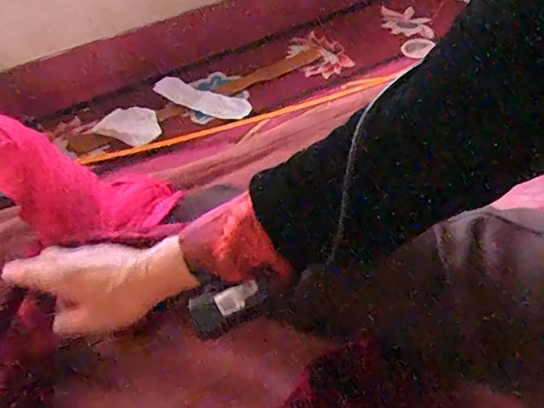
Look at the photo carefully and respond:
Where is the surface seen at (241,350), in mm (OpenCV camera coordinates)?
(-27, 128, 443)

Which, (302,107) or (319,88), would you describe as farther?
(319,88)

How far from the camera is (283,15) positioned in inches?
40.14

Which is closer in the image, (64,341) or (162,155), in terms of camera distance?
(64,341)

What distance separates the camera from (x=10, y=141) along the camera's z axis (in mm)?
585

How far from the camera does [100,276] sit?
1.470 feet

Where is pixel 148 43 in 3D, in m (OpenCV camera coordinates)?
(-0.206, -0.268, 0.859)

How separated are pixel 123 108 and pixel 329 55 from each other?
1.294ft

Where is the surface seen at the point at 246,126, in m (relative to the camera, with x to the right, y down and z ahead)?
(-0.041, -0.126, 0.821)

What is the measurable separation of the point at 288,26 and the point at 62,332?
79.6 centimetres

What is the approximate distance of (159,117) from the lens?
0.877 metres

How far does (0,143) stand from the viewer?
57.9cm

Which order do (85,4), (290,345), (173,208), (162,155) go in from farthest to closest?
(85,4) → (162,155) → (173,208) → (290,345)

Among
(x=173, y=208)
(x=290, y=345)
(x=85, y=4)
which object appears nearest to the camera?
(x=290, y=345)

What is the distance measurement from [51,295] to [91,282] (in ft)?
0.131

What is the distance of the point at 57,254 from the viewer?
0.474 meters

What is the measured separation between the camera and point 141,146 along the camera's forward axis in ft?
2.720

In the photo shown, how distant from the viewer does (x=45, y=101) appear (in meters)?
0.876

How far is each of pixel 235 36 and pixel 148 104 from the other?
0.219 metres

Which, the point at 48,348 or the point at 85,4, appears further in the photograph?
the point at 85,4

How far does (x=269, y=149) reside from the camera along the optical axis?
711mm

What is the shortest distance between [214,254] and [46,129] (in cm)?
62.4
